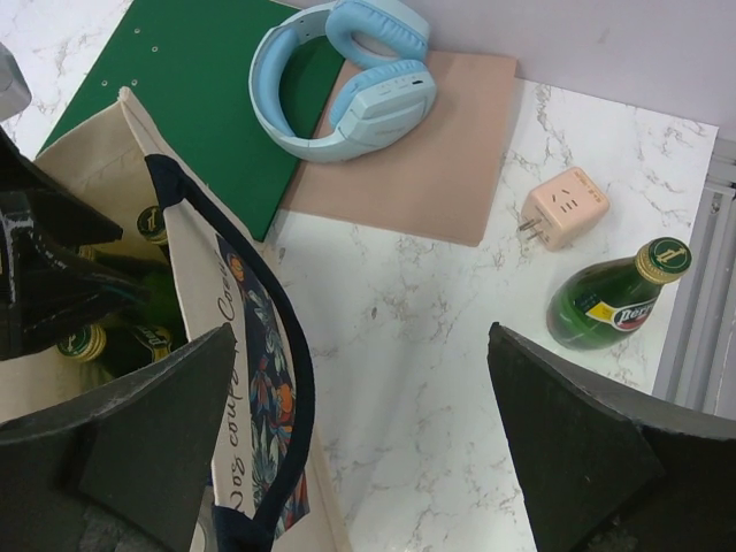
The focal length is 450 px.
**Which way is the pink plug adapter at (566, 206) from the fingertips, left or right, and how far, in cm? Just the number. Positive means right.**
19.7

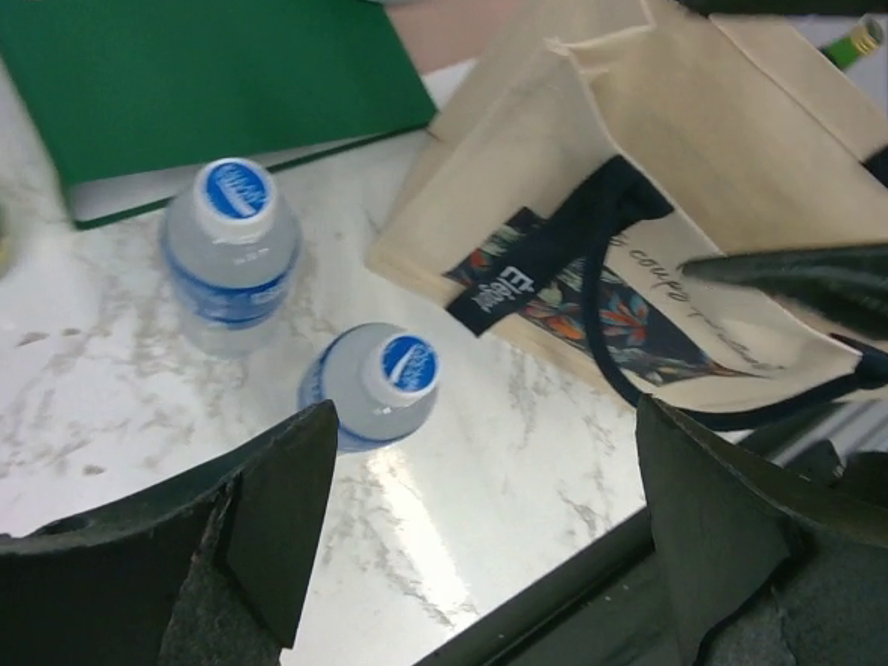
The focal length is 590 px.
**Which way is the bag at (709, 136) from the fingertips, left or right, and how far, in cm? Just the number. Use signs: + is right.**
15.7

